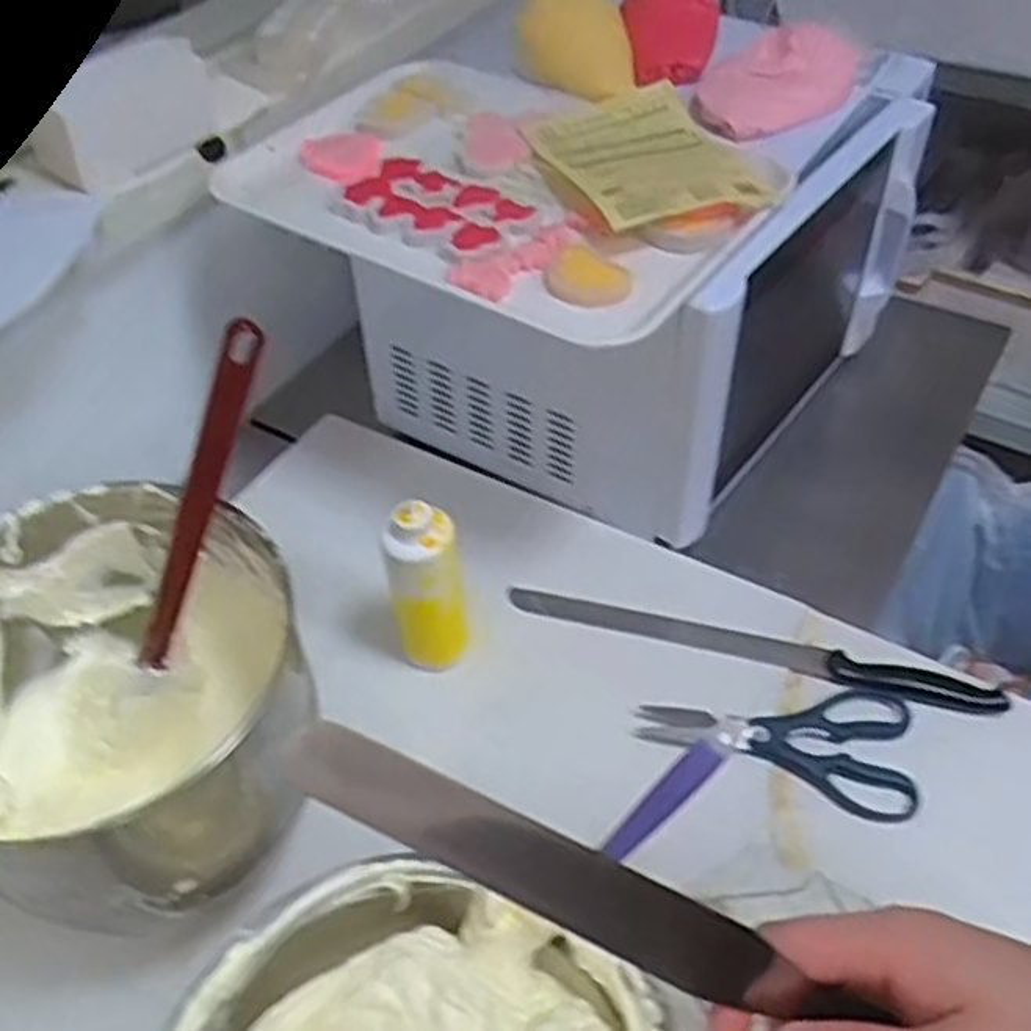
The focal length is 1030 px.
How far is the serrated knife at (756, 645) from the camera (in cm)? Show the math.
Edge pixels: (510, 591), (1010, 705)
Actual size across the line of sight ≈ 38.7 cm
Size in the image = √((1010 − 510)² + (705 − 591)²) = 513 px
Depth = focal length × actual size / size in the image = 1030 × 38.7 / 513 = 77.7 cm
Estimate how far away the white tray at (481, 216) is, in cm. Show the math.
Edge pixels: (214, 193), (789, 178)
Actual size across the line of sight ≈ 42.5 cm
Size in the image = √((789 − 214)² + (193 − 178)²) = 575 px
Depth = focal length × actual size / size in the image = 1030 × 42.5 / 575 = 76.1 cm
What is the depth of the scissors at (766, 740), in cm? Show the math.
Edge pixels: (640, 706), (919, 808)
Actual size across the line of sight ≈ 21.1 cm
Size in the image = √((919 − 640)² + (808 − 706)²) = 297 px
Depth = focal length × actual size / size in the image = 1030 × 21.1 / 297 = 73.2 cm
